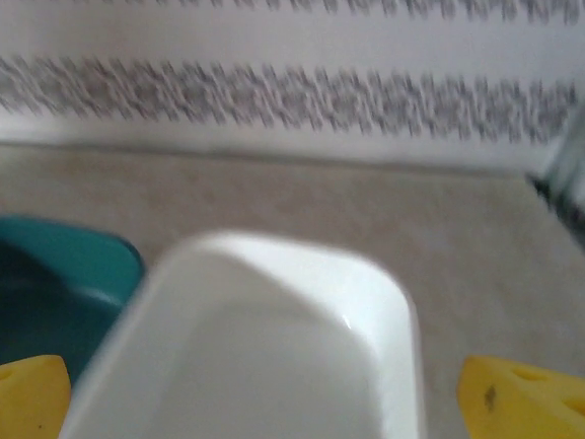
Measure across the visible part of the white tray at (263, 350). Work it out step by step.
Actual size ≈ 17.1 cm
Edge pixels: (101, 348), (418, 348)
Apparent size = 418 - 101 = 317 px
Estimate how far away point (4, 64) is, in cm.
47.2
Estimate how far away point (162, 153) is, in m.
0.527
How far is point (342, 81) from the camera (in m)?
0.455
